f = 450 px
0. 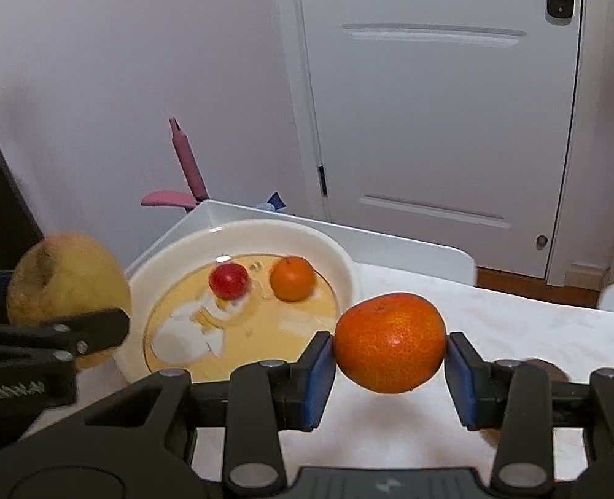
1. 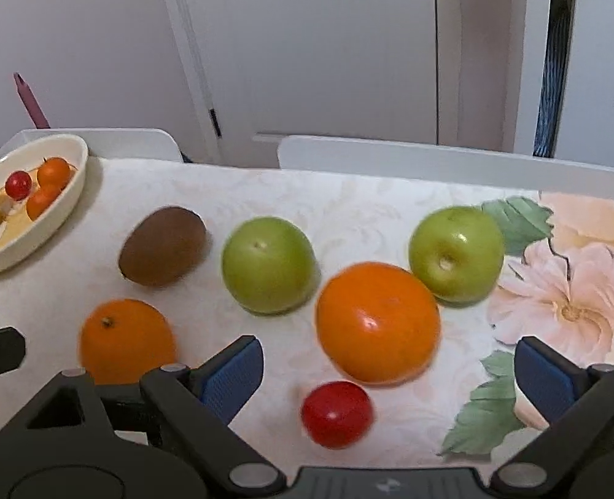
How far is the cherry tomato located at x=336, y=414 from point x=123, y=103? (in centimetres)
125.4 centimeters
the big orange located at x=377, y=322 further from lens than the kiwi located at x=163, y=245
no
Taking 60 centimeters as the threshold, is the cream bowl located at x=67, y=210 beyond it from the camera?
no
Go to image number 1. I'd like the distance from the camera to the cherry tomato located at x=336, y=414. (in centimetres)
19.4 centimeters
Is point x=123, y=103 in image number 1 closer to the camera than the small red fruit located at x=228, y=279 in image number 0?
no
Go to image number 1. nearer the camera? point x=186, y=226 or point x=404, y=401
point x=404, y=401
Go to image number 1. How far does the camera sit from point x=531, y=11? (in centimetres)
26.7 centimeters
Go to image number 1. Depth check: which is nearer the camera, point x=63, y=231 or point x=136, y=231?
point x=136, y=231
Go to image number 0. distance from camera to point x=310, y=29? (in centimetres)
120.8 centimeters
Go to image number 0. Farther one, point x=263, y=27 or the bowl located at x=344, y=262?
point x=263, y=27
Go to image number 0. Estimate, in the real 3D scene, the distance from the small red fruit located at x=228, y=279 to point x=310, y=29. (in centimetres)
105.9 centimeters
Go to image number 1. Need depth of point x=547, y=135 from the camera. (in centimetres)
33.8 centimeters
